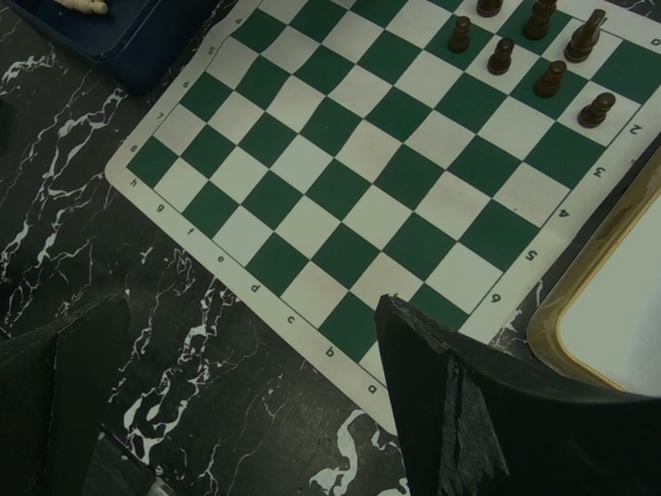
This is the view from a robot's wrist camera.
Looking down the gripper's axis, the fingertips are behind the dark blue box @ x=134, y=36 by 28.6 centimeters.
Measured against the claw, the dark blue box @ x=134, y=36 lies left.
